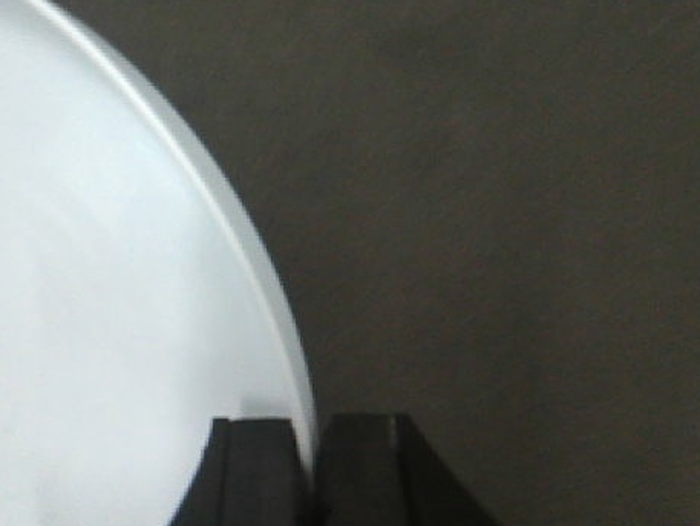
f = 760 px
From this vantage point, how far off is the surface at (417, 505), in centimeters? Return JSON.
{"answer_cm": 9.0}

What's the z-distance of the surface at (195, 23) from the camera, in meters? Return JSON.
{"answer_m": 0.454}

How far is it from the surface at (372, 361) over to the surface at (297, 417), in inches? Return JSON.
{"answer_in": 10.3}

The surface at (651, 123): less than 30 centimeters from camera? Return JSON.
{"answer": false}

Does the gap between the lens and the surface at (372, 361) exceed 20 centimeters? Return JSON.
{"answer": true}

